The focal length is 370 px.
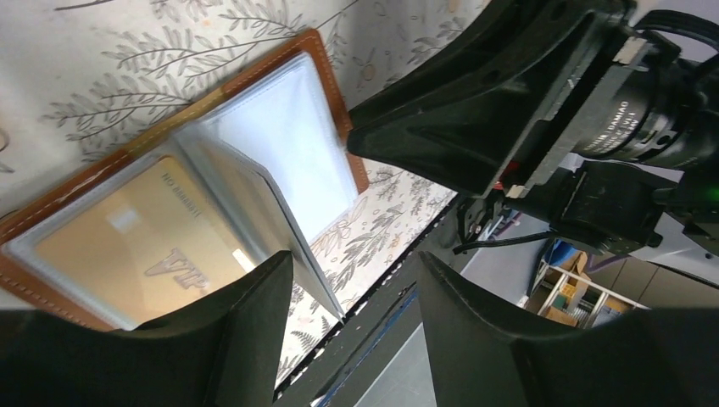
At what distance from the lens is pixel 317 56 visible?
6.96 inches

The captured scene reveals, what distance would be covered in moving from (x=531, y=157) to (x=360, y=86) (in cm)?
10.1

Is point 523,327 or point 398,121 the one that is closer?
point 523,327

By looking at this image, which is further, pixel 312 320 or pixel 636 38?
pixel 312 320

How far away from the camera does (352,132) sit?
0.617ft

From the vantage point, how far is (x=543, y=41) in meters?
0.14

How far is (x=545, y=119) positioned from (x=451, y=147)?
0.145ft

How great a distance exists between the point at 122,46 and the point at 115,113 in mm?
23

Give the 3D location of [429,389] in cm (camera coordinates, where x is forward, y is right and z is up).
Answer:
(54.0, 10.2, -27.1)

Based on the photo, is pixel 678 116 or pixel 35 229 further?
pixel 678 116

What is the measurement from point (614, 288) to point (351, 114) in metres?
4.80

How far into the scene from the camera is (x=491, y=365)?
0.219ft

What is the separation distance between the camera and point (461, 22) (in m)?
0.26

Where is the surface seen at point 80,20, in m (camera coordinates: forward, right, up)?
(0.113, -0.088, 0.059)

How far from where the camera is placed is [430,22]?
23.6cm

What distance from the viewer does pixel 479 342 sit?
7.3 cm

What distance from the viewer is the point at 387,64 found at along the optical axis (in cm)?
22.2

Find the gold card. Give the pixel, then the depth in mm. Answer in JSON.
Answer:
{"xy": [127, 246], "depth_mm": 137}
